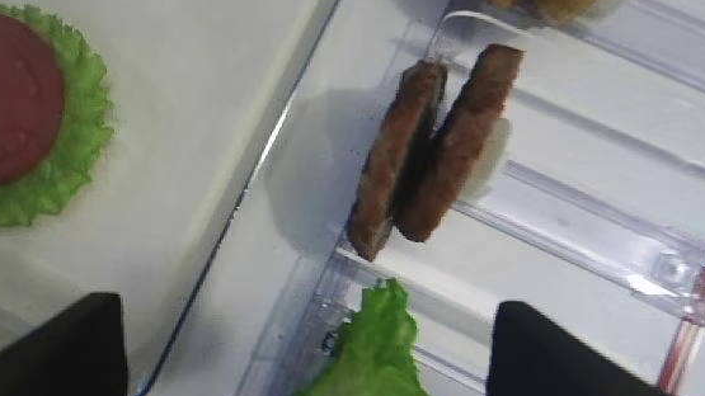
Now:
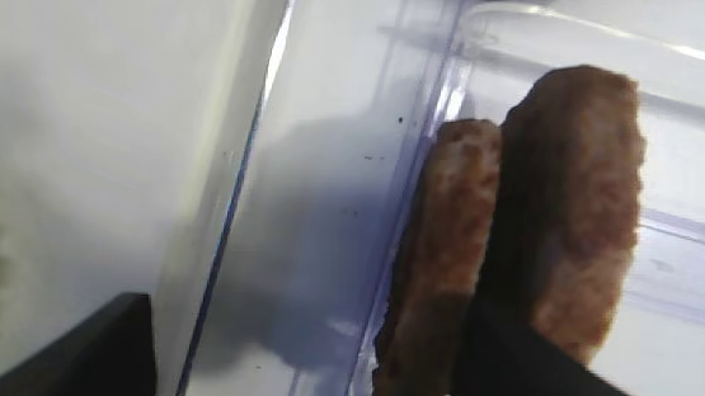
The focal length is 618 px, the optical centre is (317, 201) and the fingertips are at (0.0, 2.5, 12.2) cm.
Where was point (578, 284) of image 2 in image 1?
[470, 123]
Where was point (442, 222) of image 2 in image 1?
[404, 90]
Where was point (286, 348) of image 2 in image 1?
[295, 237]
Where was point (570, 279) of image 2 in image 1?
[467, 120]
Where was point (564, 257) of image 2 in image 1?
[465, 111]
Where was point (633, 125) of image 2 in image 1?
[515, 63]
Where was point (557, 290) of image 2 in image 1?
[458, 126]
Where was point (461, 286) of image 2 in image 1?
[409, 121]
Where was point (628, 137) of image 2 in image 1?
[510, 67]
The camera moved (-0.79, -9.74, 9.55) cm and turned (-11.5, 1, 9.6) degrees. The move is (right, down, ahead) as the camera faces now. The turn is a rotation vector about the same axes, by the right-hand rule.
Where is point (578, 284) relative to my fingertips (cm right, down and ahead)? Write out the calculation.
In image 1: (470, 123)
Lens distortion: small
Without the rotation = (470, 123) rotated by (11.5, -1, -9.6) degrees = (440, -32)
Parallax in y = -32 - 284 = -316 px
Pixels from centre = -32 - 201 = -233 px
Depth = (focal length * move down - pixels from centre * move ahead) / parallax = (618 * (-9.74) - (-233) * 9.55) / (-316) = (-6019.32 - (-2225.15)) / (-316) = -3794.17 / (-316) = 12.0 cm
Right of the camera = (x - centre x) * depth / focal length = (578 - 317) * 12.0 / 618 = 5.1 cm
Down from the camera = (y - centre y) * depth / focal length = (284 - 201) * 12.0 / 618 = 1.6 cm
From the fingertips = (right, down, depth) - fingertips = (5.1, 1.6, 12.0) - (0.0, 2.5, 12.2) = (5.1, -0.9, -0.2) cm
If I closed now, would that point be between the fingertips? no
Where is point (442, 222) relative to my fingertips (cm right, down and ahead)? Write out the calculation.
In image 1: (404, 90)
Lens distortion: small
Without the rotation = (404, 90) rotated by (11.5, -1, -9.6) degrees = (366, -57)
Parallax in y = -57 - 222 = -279 px
Pixels from centre = -57 - 201 = -258 px
Depth = (focal length * move down - pixels from centre * move ahead) / parallax = (618 * (-9.74) - (-258) * 9.55) / (-279) = (-6019.32 - (-2463.9)) / (-279) = -3555.42 / (-279) = 12.7 cm
Right of the camera = (x - centre x) * depth / focal length = (442 - 317) * 12.7 / 618 = 2.6 cm
Down from the camera = (y - centre y) * depth / focal length = (222 - 201) * 12.7 / 618 = 0.4 cm
From the fingertips = (right, down, depth) - fingertips = (2.6, 0.4, 12.7) - (0.0, 2.5, 12.2) = (2.6, -2.1, 0.5) cm
If I closed now, would that point be between the fingertips? maybe
